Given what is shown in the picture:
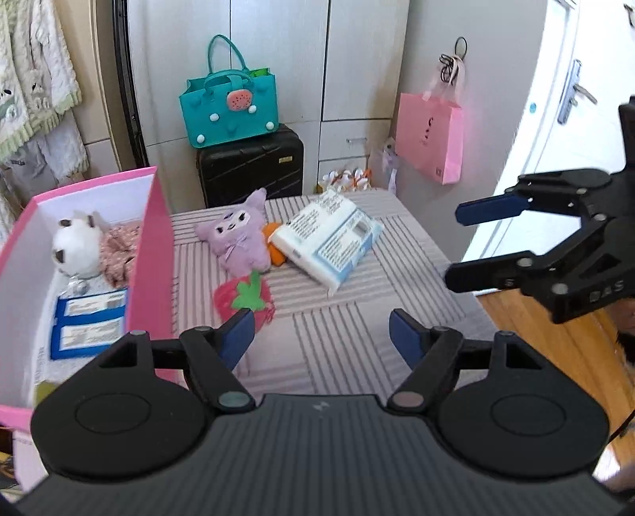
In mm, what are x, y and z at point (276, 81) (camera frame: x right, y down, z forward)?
(-156, -594, 952)

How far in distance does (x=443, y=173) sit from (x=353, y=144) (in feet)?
1.641

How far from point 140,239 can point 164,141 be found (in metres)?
0.915

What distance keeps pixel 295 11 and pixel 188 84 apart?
1.450 feet

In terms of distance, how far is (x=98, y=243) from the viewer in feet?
0.964

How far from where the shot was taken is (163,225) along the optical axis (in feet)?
1.052

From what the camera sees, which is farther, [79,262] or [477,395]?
[79,262]

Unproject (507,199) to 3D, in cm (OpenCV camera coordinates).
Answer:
(13.3, -3.3, 17.9)

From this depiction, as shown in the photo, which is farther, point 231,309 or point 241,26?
point 241,26

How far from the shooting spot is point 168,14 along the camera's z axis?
636 millimetres

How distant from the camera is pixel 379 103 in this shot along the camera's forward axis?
3.771 feet

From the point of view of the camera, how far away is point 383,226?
410mm

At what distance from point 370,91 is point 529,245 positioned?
2.967 feet

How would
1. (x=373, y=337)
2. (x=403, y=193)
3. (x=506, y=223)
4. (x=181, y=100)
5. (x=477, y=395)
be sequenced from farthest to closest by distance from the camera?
(x=403, y=193), (x=506, y=223), (x=181, y=100), (x=373, y=337), (x=477, y=395)

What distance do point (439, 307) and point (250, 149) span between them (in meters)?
0.759

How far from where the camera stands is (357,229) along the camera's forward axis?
1.252 ft

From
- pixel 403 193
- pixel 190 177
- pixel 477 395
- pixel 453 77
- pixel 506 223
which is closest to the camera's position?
pixel 477 395

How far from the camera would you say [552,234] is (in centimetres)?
97.2

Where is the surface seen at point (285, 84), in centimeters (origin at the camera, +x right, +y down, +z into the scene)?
(-12.7, -59.1, 97.0)

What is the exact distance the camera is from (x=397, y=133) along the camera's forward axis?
3.468 ft

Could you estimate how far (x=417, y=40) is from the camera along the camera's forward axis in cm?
92.7

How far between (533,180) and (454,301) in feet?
0.637
